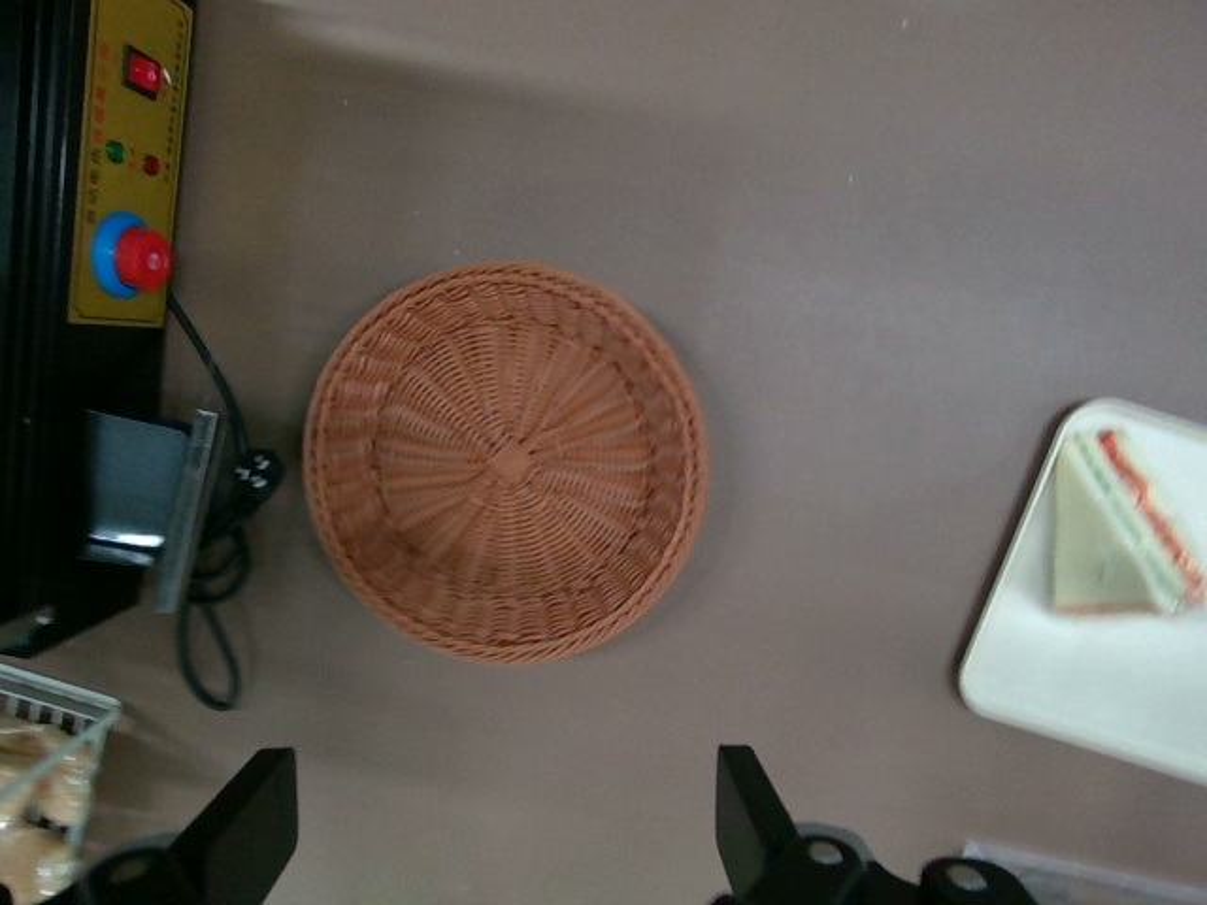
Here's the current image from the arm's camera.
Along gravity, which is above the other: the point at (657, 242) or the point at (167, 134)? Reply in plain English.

The point at (167, 134) is higher.

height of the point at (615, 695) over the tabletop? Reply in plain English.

It's 0.0 in up.

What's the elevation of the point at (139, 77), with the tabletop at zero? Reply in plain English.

Its height is 2.8 in.

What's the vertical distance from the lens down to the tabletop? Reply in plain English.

The camera is at 22.3 in.

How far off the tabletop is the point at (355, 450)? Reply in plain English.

Its height is 1.0 in.

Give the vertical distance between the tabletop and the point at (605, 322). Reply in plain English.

Its height is 1.5 in.

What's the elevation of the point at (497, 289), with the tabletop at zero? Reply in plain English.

Its height is 1.4 in.

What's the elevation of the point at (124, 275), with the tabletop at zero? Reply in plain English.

Its height is 3.2 in.

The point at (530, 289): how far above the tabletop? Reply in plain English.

Its height is 1.4 in.

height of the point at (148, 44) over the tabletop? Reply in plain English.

Its height is 2.4 in.

